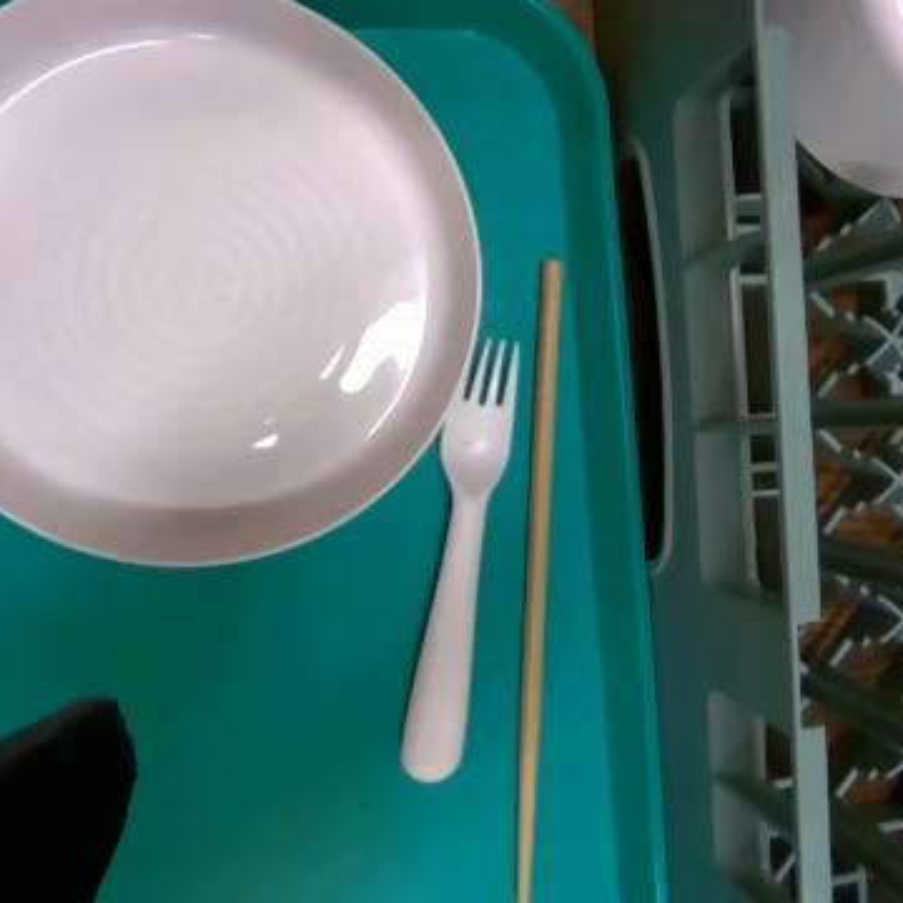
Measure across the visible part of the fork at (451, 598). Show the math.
Real size ≈ 15.9 cm
Edges: (423, 781), (491, 342)
Apparent size = √((491 − 423)² + (781 − 342)²) = 444 px
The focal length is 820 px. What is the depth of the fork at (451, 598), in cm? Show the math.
Depth = focal length × real size / apparent size = 820 × 15.9 / 444 = 29.4 cm
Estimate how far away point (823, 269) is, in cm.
29.7
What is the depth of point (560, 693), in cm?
31.0
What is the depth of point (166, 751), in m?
0.278
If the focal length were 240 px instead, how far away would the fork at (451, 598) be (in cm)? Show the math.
Depth = focal length × real size / apparent size = 240 × 15.9 / 444 = 8.6 cm
